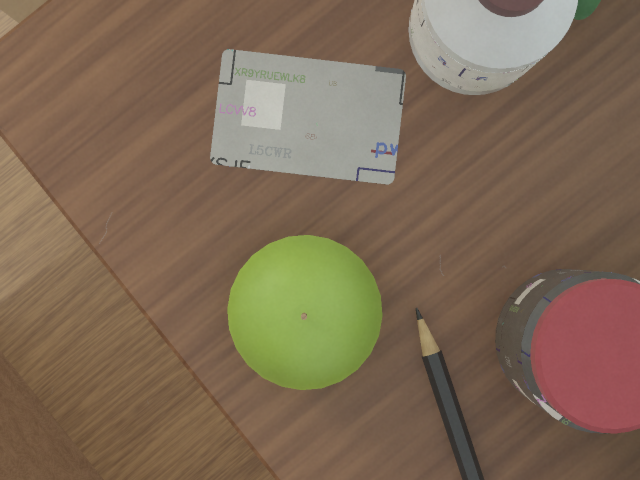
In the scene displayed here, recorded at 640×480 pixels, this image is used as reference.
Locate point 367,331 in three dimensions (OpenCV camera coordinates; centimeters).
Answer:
(2.0, 3.9, 54.9)

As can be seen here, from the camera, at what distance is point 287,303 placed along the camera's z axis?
538 mm

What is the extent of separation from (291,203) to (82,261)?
0.909 m

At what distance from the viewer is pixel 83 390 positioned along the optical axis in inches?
57.87

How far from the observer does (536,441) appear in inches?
23.58

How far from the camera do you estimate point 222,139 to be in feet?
1.966

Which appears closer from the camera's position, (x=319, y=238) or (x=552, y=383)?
(x=552, y=383)

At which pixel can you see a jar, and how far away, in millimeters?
[575,347], 497 millimeters

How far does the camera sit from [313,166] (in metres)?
0.599

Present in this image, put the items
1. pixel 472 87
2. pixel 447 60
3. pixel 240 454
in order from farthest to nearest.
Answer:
1. pixel 240 454
2. pixel 472 87
3. pixel 447 60

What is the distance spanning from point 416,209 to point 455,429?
4.04 inches

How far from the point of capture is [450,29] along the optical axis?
506 millimetres

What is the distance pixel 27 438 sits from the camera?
4.352ft

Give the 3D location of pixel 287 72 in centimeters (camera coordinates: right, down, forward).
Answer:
(-1.5, -7.8, 59.9)

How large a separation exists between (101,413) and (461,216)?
94.8 centimetres

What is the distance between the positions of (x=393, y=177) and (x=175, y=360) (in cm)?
90.9

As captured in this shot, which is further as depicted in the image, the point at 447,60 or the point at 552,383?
the point at 447,60

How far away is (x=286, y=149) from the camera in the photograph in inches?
23.59
